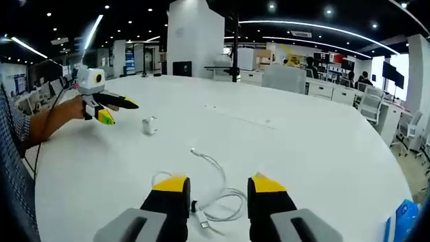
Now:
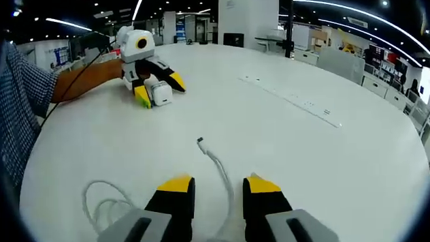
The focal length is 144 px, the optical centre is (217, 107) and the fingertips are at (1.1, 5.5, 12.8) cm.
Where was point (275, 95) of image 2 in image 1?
[234, 118]
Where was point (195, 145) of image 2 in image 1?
[189, 154]
